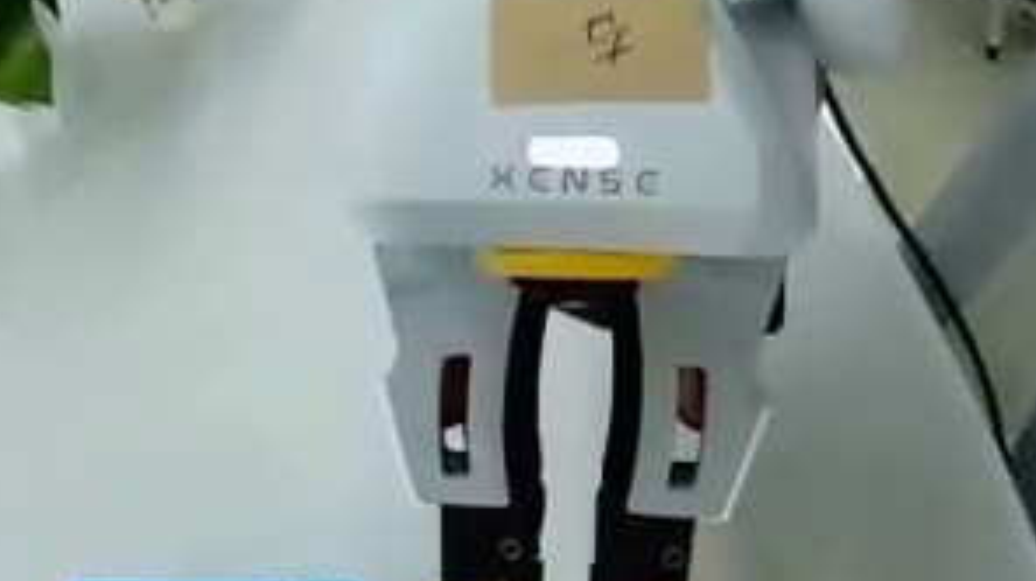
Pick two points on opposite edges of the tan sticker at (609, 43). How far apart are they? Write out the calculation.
Actual size ~ 2.4 cm
Opposite edges: (491, 43), (705, 43)
Size in pixels = 705 - 491 = 214 px
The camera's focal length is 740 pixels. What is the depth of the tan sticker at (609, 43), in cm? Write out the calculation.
Distance = focal length * actual size / size in pixels = 740 * 2.4 / 214 = 8.3 cm
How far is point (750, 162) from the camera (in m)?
0.080
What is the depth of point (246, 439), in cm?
31.0
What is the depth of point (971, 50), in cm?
184.0
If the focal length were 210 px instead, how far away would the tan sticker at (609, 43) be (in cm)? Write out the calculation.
Distance = focal length * actual size / size in pixels = 210 * 2.4 / 214 = 2.4 cm
